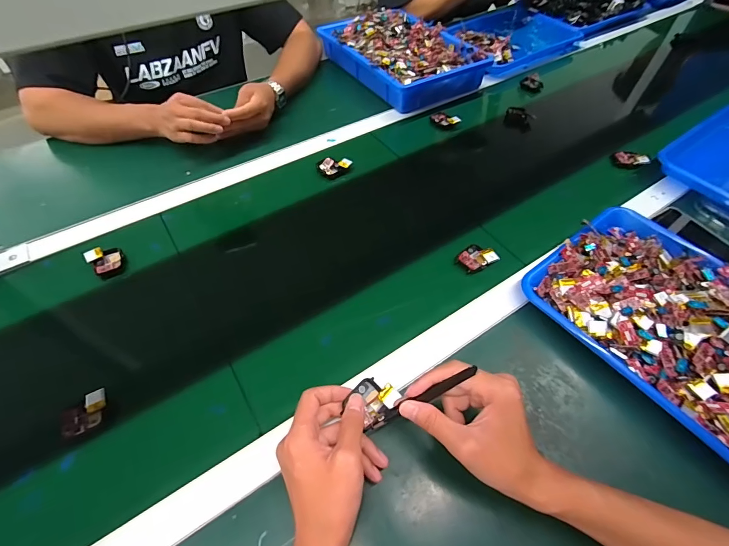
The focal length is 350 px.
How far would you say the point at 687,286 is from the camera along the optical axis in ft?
1.49

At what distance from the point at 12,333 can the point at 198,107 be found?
1.527 ft

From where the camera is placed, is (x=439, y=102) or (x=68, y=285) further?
(x=439, y=102)

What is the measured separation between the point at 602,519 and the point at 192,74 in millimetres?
1022

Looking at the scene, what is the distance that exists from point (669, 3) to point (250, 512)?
168.2 cm

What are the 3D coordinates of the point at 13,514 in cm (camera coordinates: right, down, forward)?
(-34.0, 23.4, 34.4)

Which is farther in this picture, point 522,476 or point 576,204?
point 576,204

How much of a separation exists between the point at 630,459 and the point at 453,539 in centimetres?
20.5

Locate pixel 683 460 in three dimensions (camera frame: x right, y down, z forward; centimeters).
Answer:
(31.9, 18.8, 35.5)

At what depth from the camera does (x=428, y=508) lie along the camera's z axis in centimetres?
33.6

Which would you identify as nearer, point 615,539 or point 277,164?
point 615,539

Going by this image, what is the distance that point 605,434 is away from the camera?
37.6 cm

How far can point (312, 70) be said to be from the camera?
0.81m

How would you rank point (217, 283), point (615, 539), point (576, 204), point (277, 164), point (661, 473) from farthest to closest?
point (217, 283) → point (277, 164) → point (576, 204) → point (661, 473) → point (615, 539)

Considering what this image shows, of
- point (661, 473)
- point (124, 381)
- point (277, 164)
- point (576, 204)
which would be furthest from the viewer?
point (124, 381)

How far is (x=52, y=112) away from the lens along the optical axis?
62.3cm

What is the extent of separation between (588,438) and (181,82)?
3.261 ft

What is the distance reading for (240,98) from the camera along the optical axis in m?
0.65

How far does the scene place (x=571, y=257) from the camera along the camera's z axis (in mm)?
464

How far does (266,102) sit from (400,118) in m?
0.27

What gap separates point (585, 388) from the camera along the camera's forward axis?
0.40 metres

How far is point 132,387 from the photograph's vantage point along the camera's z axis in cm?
74.8

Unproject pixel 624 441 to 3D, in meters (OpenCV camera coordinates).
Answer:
(0.273, 0.177, 0.372)
